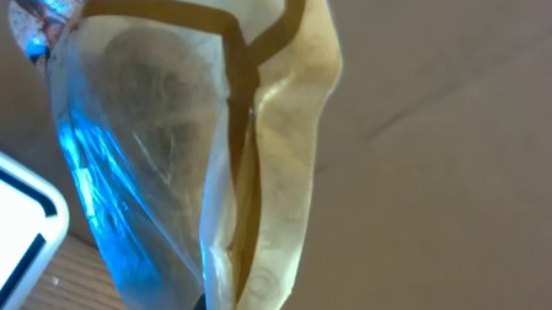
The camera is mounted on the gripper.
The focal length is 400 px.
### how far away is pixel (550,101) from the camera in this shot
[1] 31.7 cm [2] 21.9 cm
2

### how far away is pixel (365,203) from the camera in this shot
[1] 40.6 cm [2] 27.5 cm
2

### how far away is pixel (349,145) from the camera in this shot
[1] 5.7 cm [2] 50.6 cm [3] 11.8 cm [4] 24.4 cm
4

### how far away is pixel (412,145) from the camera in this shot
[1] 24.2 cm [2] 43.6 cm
1

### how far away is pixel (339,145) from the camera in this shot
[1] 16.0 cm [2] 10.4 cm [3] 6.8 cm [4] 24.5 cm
4

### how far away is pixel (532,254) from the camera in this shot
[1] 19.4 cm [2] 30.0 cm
2

